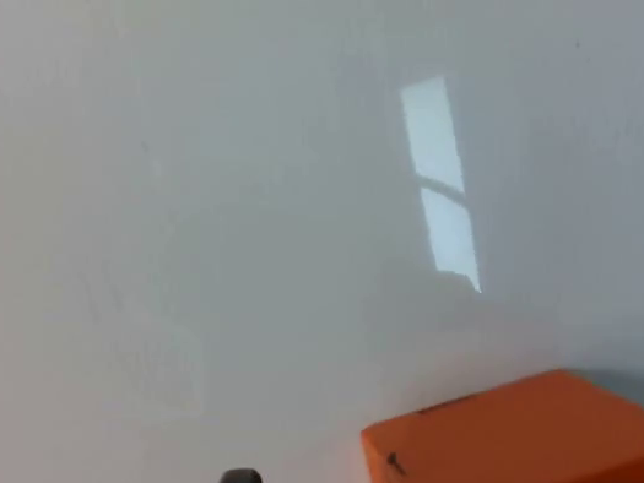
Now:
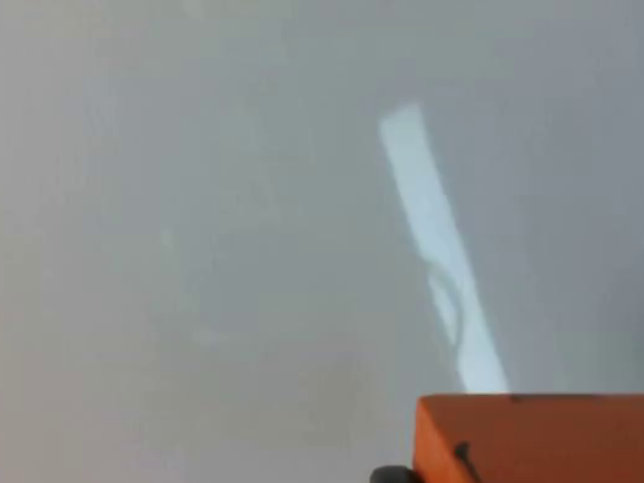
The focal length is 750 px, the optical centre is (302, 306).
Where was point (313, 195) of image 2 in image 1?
[405, 143]
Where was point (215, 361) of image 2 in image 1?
[257, 327]
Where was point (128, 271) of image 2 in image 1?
[169, 205]
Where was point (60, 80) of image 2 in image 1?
out of view
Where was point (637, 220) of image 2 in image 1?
out of view
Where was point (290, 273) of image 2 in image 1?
[361, 235]
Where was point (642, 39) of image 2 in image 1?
out of view
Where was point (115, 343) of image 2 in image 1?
[142, 291]
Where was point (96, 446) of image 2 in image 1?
[102, 410]
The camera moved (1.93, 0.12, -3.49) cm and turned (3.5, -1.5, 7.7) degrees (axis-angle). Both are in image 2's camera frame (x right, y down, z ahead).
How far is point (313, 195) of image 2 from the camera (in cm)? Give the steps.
Match in image 1: (405, 143)
Lens distortion: small
With the camera's turn undone = (405, 143) rotated by (-3.5, 1.5, -7.7) degrees = (404, 176)
Parallax in x = 404 − 313 = 91 px
Pixels from centre = 404 − 302 = 102 px
Depth = (focal length × move right − pixels from centre × move ahead) / parallax = (750 × 1.93 − 102 × (-3.49)) / 91 = (1447.5 − (-355.98)) / 91 = 1803.48 / 91 = 19.8 cm
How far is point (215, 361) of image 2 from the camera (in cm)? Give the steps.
Match in image 1: (257, 327)
Lens distortion: small
With the camera's turn undone = (257, 327) rotated by (-3.5, 1.5, -7.7) degrees = (283, 377)
Parallax in x = 283 − 215 = 68 px
Pixels from centre = 283 − 302 = -19 px
Depth = (focal length × move right − pixels from centre × move ahead) / parallax = (750 × 1.93 − (-19) × (-3.49)) / 68 = (1447.5 − 66.31) / 68 = 1381.19 / 68 = 20.3 cm
